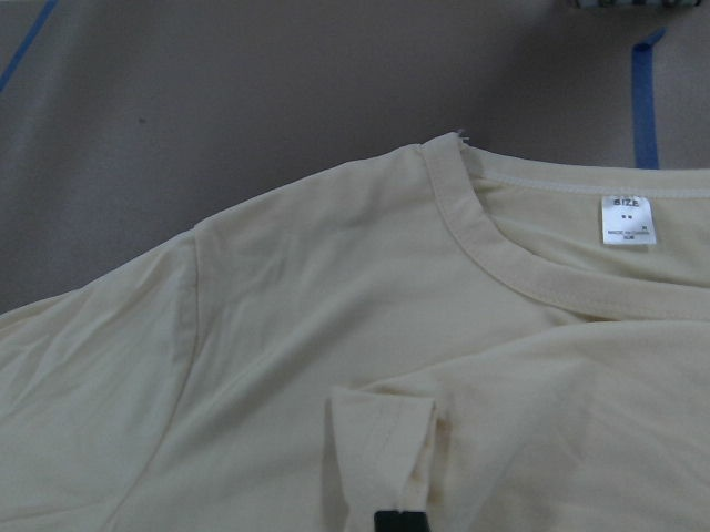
far object the surface at (602,198) vs the surface at (192,83) ... The surface at (192,83).
est. distance the surface at (120,61) to the surface at (687,479) ... 378 mm.
more distant: the surface at (466,407) or the surface at (373,88) ... The surface at (373,88).
depth to the surface at (687,479) ... 180 mm.
the surface at (120,61) depth (from camera) ... 338 mm.
